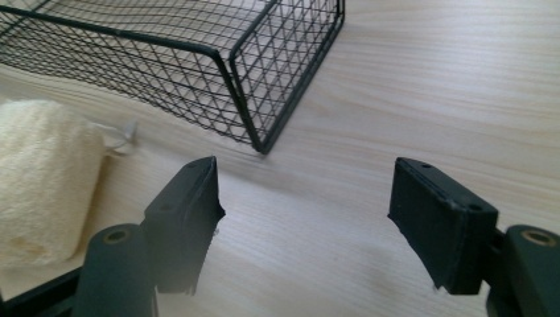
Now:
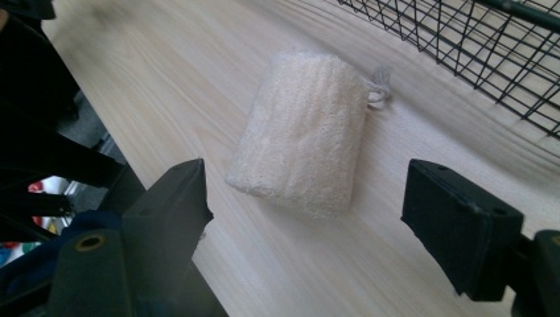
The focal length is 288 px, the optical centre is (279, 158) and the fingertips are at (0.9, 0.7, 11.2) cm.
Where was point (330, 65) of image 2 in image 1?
[43, 105]
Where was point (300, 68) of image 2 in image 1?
[10, 109]
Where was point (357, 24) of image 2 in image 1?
[100, 95]
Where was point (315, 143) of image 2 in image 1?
[11, 164]
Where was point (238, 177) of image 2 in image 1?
out of view
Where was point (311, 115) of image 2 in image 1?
[11, 142]
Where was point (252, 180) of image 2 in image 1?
out of view
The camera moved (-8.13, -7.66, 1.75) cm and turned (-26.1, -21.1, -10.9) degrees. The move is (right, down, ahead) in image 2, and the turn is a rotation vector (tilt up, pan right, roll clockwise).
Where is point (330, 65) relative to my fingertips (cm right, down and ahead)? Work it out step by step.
In image 1: (43, 105)
Lens distortion: small
With the camera's turn undone = (43, 105) rotated by (26.1, 21.1, 10.9) degrees = (179, -64)
Shift in x = 179 − 330 = -151 px
Pixels from centre = 179 − 279 = -100 px
Depth = (focal length × move right − pixels from centre × move ahead) ÷ shift = (288 × (-8.13) − (-100) × 1.75) ÷ (-151) = (-2341.44 − (-175)) ÷ (-151) = -2166.44 ÷ (-151) = 14.3 cm
Right of the camera = (x − centre x) × depth ÷ focal length = (330 − 279) × 14.3 ÷ 288 = 2.5 cm
Down from the camera = (y − centre y) × depth ÷ focal length = (65 − 158) × 14.3 ÷ 288 = -4.6 cm
Offset = (right, down, depth) − fingertips = (2.5, -4.6, 14.3) − (0.9, 0.7, 11.2) = (1.6, -5.3, 3.1) cm
Between the fingers? no
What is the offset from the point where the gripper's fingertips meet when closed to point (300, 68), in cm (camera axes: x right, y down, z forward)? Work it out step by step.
In image 1: (10, 109)
Lens distortion: small
With the camera's turn undone = (10, 109) rotated by (26.1, 21.1, 10.9) degrees = (154, -60)
Shift in x = 154 − 300 = -146 px
Pixels from centre = 154 − 279 = -125 px
Depth = (focal length × move right − pixels from centre × move ahead) ÷ shift = (288 × (-8.13) − (-125) × 1.75) ÷ (-146) = (-2341.44 − (-218.75)) ÷ (-146) = -2122.69 ÷ (-146) = 14.5 cm
Right of the camera = (x − centre x) × depth ÷ focal length = (300 − 279) × 14.5 ÷ 288 = 1.1 cm
Down from the camera = (y − centre y) × depth ÷ focal length = (68 − 158) × 14.5 ÷ 288 = -4.5 cm
Offset = (right, down, depth) − fingertips = (1.1, -4.5, 14.5) − (0.9, 0.7, 11.2) = (0.2, -5.2, 3.3) cm
Between the fingers? no
